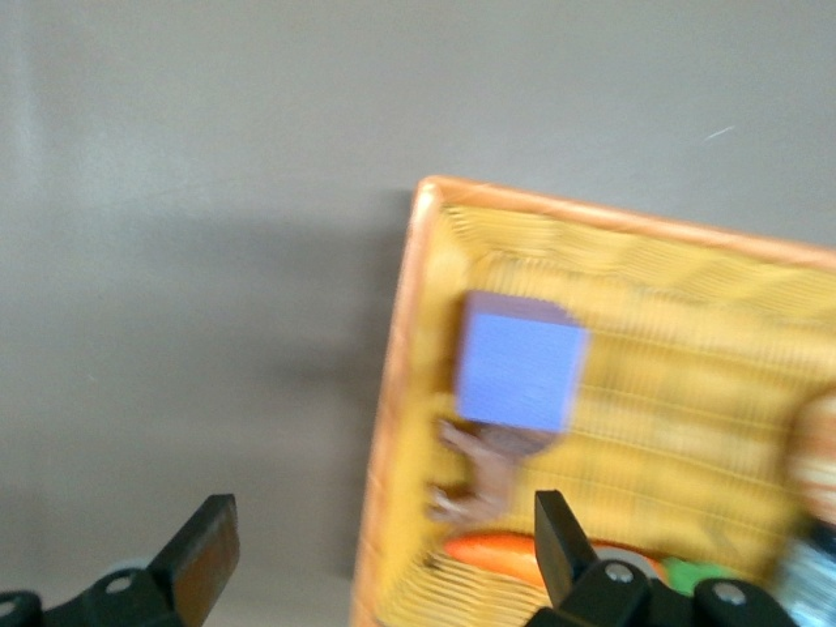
cube in view ... yes
